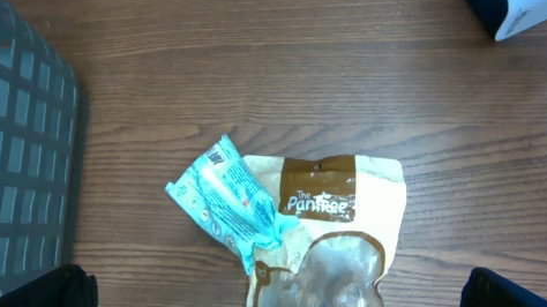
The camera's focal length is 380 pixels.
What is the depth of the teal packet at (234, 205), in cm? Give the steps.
True size ≈ 6.5 cm
Opposite edges: (205, 231), (259, 185)
Size in the image = sqrt((259 - 205)^2 + (231 - 185)^2) = 71 px
Depth = focal length * true size / size in the image = 380 * 6.5 / 71 = 34.8 cm
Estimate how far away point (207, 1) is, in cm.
41.7
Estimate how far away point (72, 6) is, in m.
0.432
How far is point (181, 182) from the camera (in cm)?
35.5
